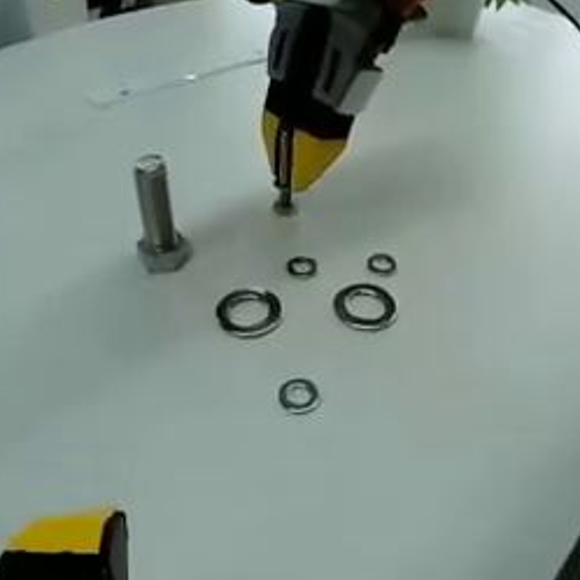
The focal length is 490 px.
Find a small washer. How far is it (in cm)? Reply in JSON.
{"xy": [248, 294], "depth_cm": 26.9}
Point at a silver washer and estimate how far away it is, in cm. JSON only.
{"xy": [301, 392], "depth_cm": 22.5}
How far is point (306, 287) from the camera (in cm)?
27.8
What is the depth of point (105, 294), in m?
0.257
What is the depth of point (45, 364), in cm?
21.6
